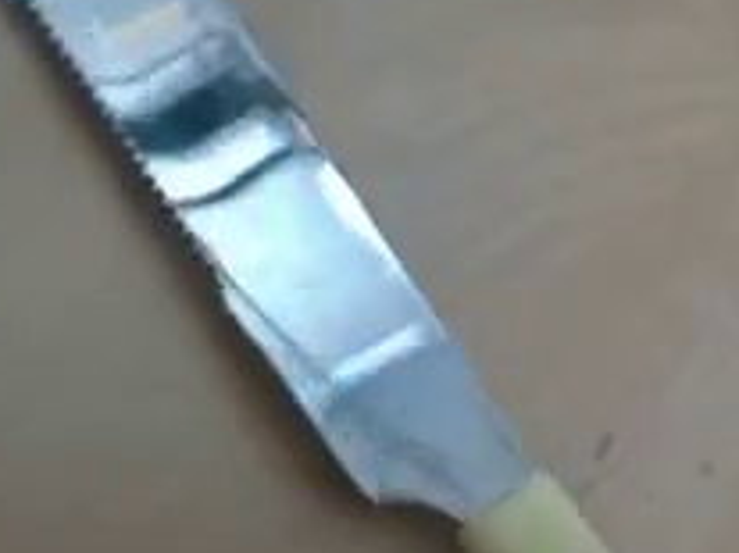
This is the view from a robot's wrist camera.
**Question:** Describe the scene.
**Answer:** A knife with a shiny, partly serrated metal blade lies diagonally on a plain brownish surface. Its pale yellow-green handle is cut off at the bottom of the view, and the blade runs out of the frame at the top left. The surface has a couple of small dark marks near the lower right.

**Question:** What depth would a depth sensor at the camera report for the metal blade near column 215, row 151?
**Answer:** 4.1 inches

**Question:** How far from the metal blade near column 215, row 151 is the surface at column 305, row 1?
**Answer:** 0.7 inches

**Question:** Is it the surface at column 194, row 404 or the surface at column 680, row 226 that's farther from the camera?
**Answer:** the surface at column 680, row 226

**Question:** Give me the range from the camera to the surface at column 5, row 465.
**Answer:** 3.7 inches

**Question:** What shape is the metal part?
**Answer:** It is long, flat and fairly straight, with small teeth along part of one edge and a narrower end near the handle.

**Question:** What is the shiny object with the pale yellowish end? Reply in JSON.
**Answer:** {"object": "knife"}

